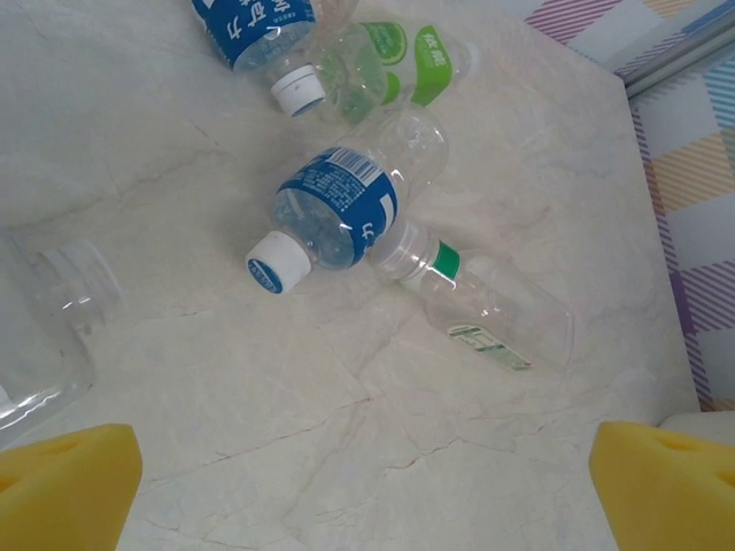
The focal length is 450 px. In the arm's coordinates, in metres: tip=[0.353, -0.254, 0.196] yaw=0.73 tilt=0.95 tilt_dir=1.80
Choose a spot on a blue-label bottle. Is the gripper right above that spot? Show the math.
Blue-label bottle: at (339, 207)
Spot straight below the gripper: (171, 441)
Gap right in the picture: about 0.055 m
Gap up in the picture: about 0.118 m
Picture right, in the arm's axes = (cos(yaw), sin(yaw)) = (cos(0.73), sin(0.73)) = (0.745, 0.667)
Picture up, in the arm's axes = (-sin(yaw), cos(yaw)) = (-0.667, 0.745)
Move = gap right * picture right + gap up * picture up = 0.055 * (0.745, 0.667) + 0.118 * (-0.667, 0.745) = (-0.038, 0.125) m
Goal = tip + move = (0.353, -0.254) + (-0.038, 0.125) = (0.315, -0.129) m
Distance to move = sqrt((-0.038)^2 + 0.125^2) = 0.131 m
Lined up (within 0.02 m)? 0.131 >= 0.02, so no
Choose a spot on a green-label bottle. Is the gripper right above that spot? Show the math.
Green-label bottle: at (402, 57)
Spot straight below the gripper: (171, 441)
Gap right in the picture: about 0.104 m
Gap up in the picture: about 0.249 m
Picture right, in the arm's axes = (cos(yaw), sin(yaw)) = (cos(0.73), sin(0.73)) = (0.745, 0.667)
Picture up, in the arm's axes = (-sin(yaw), cos(yaw)) = (-0.667, 0.745)
Move = gap right * picture right + gap up * picture up = 0.104 * (0.745, 0.667) + 0.249 * (-0.667, 0.745) = (-0.089, 0.255) m
Goal = tip + move = (0.353, -0.254) + (-0.089, 0.255) = (0.264, 0.001) m
Distance to move = sqrt((-0.089)^2 + 0.255^2) = 0.270 m
Lined up (within 0.02 m)? 0.270 >= 0.02, so no
